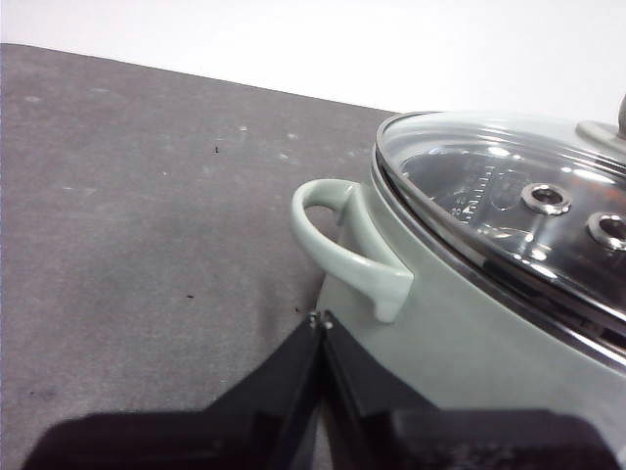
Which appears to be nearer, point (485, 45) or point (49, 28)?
point (49, 28)

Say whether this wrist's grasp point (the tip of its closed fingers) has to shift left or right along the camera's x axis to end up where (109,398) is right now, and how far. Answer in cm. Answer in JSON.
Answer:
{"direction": "left", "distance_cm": 10.8}

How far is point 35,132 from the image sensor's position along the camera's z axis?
437mm

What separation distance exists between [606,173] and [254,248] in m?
0.258

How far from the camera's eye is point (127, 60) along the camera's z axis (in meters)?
0.676

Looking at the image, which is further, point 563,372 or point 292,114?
point 292,114

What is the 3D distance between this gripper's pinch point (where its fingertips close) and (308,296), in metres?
0.194

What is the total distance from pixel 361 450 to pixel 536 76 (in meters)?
0.853

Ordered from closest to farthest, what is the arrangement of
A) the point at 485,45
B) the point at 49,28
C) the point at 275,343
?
the point at 275,343 < the point at 49,28 < the point at 485,45

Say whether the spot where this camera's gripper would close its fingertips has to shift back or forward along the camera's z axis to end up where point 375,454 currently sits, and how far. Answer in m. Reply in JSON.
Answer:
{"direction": "back", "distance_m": 0.068}

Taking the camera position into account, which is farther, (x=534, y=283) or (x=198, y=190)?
(x=198, y=190)

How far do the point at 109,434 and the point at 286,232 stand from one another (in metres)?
0.336

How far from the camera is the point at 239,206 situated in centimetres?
40.8

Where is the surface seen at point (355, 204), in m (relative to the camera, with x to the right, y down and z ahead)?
(0.016, -0.014, 0.203)

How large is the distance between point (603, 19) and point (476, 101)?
0.762 ft

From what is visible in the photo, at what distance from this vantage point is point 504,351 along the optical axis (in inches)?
5.94

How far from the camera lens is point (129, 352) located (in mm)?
253

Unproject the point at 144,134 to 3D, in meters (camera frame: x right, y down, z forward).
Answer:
(-0.193, -0.110, 0.488)

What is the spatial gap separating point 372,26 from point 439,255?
0.641 meters

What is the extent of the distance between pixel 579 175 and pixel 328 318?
0.257 m

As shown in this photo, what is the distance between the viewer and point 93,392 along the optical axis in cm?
22.9

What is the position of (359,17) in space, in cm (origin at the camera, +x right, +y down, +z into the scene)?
(6.1, -34.1, 69.6)

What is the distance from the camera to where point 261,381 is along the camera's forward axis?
89 millimetres

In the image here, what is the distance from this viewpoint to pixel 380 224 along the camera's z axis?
18.6 cm

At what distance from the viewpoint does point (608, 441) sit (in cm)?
14.4

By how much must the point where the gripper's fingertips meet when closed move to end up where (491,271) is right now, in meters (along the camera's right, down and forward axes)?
(0.057, -0.015, 0.016)

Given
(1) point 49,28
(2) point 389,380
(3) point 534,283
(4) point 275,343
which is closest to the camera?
(2) point 389,380
